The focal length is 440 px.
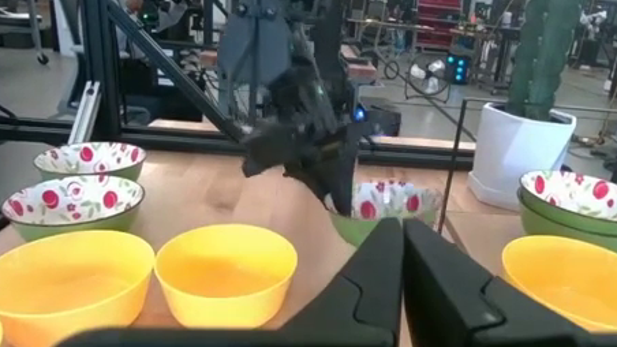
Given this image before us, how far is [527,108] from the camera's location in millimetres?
627

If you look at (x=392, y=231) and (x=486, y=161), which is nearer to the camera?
(x=392, y=231)

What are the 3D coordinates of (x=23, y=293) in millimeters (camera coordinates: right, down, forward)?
(-240, 102, 402)

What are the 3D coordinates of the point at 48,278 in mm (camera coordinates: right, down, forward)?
(-234, 95, 427)

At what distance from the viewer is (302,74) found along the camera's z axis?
39.0 centimetres

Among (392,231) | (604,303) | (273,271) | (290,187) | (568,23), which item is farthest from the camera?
(290,187)

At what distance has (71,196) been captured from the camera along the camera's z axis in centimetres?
54.8

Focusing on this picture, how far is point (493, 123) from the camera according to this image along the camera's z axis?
645 mm

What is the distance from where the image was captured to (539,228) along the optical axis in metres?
0.402

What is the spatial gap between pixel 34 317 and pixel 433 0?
494.9cm

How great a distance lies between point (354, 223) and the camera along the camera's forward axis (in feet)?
1.460

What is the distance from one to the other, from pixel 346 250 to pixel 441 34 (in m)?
4.664

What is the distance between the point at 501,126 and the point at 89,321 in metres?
0.565

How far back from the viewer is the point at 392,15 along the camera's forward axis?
469.0cm

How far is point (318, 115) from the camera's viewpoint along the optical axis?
1.320 ft

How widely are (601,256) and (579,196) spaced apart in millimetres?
137

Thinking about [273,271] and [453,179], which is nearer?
[273,271]

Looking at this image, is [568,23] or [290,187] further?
[290,187]

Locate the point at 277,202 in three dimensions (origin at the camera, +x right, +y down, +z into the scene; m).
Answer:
(-0.042, 0.043, 0.654)

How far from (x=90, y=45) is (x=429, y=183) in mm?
619

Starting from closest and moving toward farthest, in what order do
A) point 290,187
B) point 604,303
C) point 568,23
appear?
point 604,303, point 568,23, point 290,187

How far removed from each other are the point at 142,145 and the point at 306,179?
0.502m

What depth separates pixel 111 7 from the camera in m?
0.774
